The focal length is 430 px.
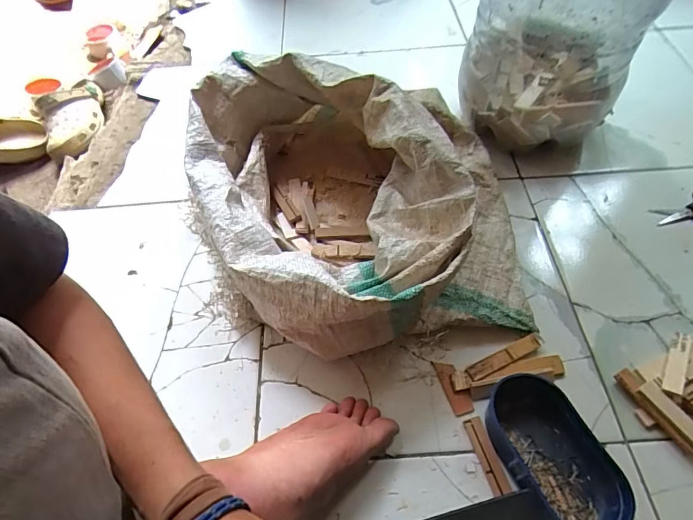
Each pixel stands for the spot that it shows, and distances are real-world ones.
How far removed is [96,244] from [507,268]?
58.8cm

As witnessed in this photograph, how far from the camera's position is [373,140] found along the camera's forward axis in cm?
57.6

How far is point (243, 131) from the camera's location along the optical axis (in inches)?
25.51

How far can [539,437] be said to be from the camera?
0.463 m

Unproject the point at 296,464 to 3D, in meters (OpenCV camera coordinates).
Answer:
(-0.047, 0.192, 0.404)

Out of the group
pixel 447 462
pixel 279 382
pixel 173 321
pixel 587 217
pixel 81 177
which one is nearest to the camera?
pixel 447 462

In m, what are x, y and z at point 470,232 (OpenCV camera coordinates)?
(0.137, -0.030, 0.476)

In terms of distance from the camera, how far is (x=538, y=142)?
0.666 meters

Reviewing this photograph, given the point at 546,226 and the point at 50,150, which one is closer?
the point at 546,226

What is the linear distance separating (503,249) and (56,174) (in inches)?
32.08

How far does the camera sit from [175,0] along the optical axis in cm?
108.2

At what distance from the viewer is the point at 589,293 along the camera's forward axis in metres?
0.563

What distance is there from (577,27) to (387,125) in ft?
0.828

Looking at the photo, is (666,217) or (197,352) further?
(666,217)

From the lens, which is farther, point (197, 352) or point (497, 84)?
point (497, 84)

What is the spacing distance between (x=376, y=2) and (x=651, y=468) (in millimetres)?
1020

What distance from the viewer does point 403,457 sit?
0.463 meters

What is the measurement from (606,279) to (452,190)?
261 mm

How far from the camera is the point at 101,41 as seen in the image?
1029 millimetres

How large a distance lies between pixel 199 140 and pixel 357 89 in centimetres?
22.5

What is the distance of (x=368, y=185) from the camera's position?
682mm

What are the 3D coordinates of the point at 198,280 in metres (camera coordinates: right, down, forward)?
(-0.208, 0.028, 0.609)

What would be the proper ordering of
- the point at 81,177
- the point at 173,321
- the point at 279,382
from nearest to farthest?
the point at 279,382, the point at 173,321, the point at 81,177
